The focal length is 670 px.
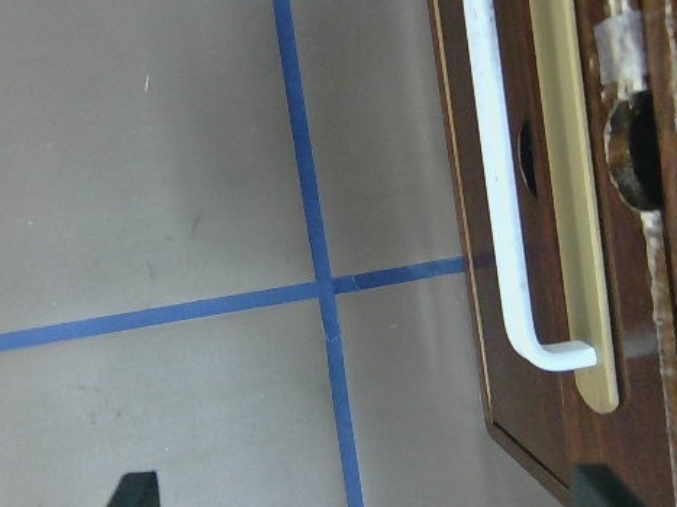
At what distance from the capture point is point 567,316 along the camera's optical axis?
28.5cm

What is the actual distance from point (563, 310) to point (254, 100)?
21.2 cm

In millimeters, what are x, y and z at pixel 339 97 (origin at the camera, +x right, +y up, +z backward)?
(1, 93, -401)

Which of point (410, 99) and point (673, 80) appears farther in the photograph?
point (410, 99)

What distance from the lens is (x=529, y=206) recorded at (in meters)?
0.30

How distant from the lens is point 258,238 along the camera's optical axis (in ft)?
1.32

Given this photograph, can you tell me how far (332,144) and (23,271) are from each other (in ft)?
0.64

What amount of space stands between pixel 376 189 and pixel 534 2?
166 mm

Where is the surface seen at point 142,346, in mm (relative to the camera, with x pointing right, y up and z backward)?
(-116, -56, -396)

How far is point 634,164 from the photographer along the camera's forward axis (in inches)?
9.23

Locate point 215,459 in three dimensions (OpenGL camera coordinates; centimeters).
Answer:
(-7.5, -12.6, -41.0)

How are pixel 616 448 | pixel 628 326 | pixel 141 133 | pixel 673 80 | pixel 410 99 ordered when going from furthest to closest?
pixel 410 99
pixel 141 133
pixel 616 448
pixel 628 326
pixel 673 80

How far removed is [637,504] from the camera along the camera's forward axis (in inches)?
5.06

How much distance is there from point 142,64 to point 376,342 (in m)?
0.22

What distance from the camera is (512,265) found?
0.866 ft

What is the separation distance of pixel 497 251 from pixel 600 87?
2.76 inches

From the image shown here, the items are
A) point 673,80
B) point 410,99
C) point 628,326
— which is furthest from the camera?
point 410,99

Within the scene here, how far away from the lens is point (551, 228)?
28.6cm

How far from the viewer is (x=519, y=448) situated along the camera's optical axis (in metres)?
0.38

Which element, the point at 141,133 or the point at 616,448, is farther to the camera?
the point at 141,133

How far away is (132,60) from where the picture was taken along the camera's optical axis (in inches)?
14.90

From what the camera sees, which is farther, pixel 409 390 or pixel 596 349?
pixel 409 390

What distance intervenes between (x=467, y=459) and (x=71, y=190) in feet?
0.97
